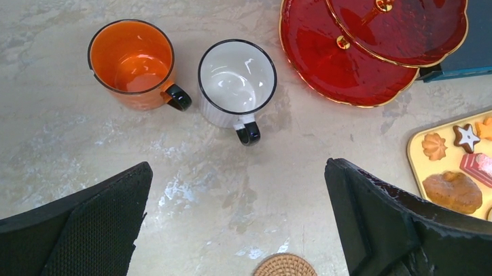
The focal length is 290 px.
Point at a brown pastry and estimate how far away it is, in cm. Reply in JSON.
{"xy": [452, 191], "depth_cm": 43.3}
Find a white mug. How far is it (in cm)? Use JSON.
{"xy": [236, 70], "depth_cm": 39.7}
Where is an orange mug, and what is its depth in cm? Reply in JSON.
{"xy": [130, 51], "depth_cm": 37.3}
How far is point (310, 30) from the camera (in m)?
0.466
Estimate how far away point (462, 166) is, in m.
0.464
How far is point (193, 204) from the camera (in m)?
0.372
